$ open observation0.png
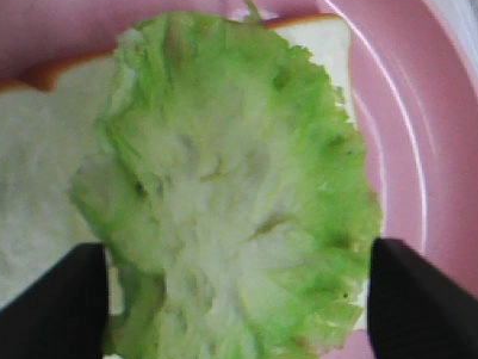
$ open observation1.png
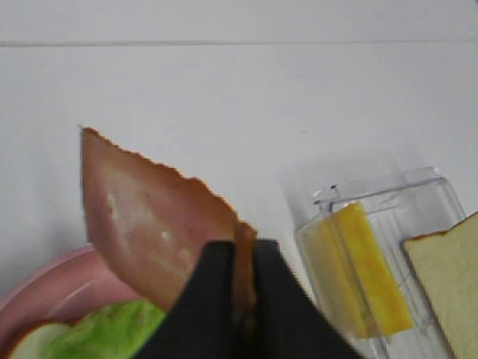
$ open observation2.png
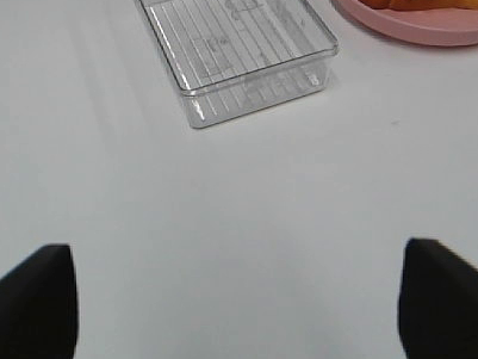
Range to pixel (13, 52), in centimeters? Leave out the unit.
53.7
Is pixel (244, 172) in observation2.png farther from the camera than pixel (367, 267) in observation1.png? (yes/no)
yes
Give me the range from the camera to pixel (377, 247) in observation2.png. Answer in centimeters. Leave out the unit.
40.4
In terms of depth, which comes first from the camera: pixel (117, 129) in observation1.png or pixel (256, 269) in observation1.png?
pixel (256, 269) in observation1.png
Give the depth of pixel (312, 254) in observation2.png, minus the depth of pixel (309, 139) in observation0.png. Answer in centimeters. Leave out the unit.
23.0
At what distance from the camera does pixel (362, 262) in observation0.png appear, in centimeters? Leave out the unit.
19.0
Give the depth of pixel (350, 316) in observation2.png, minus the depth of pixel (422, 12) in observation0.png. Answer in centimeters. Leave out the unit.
18.3
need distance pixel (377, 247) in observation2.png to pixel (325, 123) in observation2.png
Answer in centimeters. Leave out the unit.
11.6
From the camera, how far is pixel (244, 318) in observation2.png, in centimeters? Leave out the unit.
37.8
